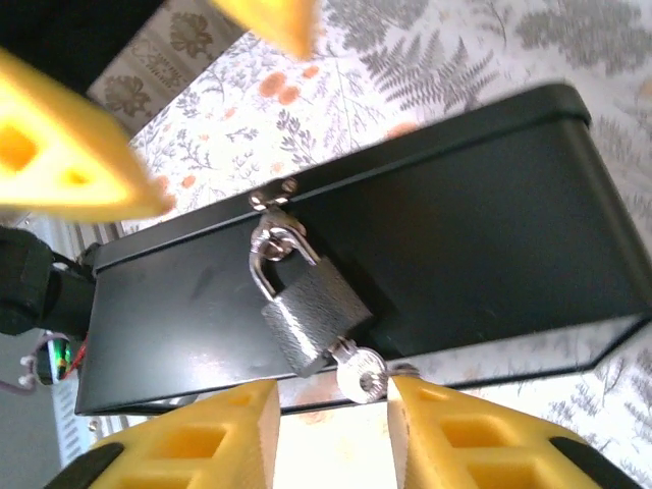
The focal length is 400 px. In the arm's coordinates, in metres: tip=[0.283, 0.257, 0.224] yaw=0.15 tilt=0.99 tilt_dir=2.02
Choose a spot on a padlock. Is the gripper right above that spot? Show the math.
Padlock: at (311, 311)
Where the gripper would land: (376, 408)
Offset right in the image ~ -0.017 m
Offset up in the image ~ 0.030 m
Image right, in the arm's axes = (cos(yaw), sin(yaw)) = (cos(0.15), sin(0.15)) = (0.989, 0.149)
Image up, in the arm's axes = (-sin(yaw), cos(yaw)) = (-0.149, 0.989)
Move = offset right * image right + offset up * image up = -0.017 * (0.989, 0.149) + 0.030 * (-0.149, 0.989) = (-0.021, 0.027) m
Target = tip + move = (0.283, 0.257) + (-0.021, 0.027) = (0.262, 0.284) m
Length of the move = sqrt((-0.021)**2 + 0.027**2) = 0.034 m
Lined up (within 0.02 m)? 0.034 >= 0.02, so no
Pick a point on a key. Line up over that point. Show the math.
Key: at (358, 375)
Where the gripper would land: (376, 408)
Offset right in the image ~ -0.004 m
Offset up in the image ~ 0.010 m
Image right, in the arm's axes = (cos(yaw), sin(yaw)) = (cos(0.15), sin(0.15)) = (0.989, 0.149)
Image up, in the arm's axes = (-sin(yaw), cos(yaw)) = (-0.149, 0.989)
Move = offset right * image right + offset up * image up = -0.004 * (0.989, 0.149) + 0.010 * (-0.149, 0.989) = (-0.005, 0.009) m
Target = tip + move = (0.283, 0.257) + (-0.005, 0.009) = (0.278, 0.266) m
Length of the move = sqrt((-0.005)**2 + 0.009**2) = 0.010 m
Lined up before moving (within 0.02 m)? 0.010 < 0.02, so yes
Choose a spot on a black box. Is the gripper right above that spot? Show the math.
Black box: at (489, 224)
Where the gripper would land: (376, 408)
Offset right in the image ~ 0.043 m
Offset up in the image ~ 0.054 m
Image right, in the arm's axes = (cos(yaw), sin(yaw)) = (cos(0.15), sin(0.15)) = (0.989, 0.149)
Image up, in the arm's axes = (-sin(yaw), cos(yaw)) = (-0.149, 0.989)
Move = offset right * image right + offset up * image up = 0.043 * (0.989, 0.149) + 0.054 * (-0.149, 0.989) = (0.034, 0.060) m
Target = tip + move = (0.283, 0.257) + (0.034, 0.060) = (0.317, 0.317) m
Length of the move = sqrt(0.034**2 + 0.060**2) = 0.069 m
Lined up (within 0.02 m)? 0.069 >= 0.02, so no
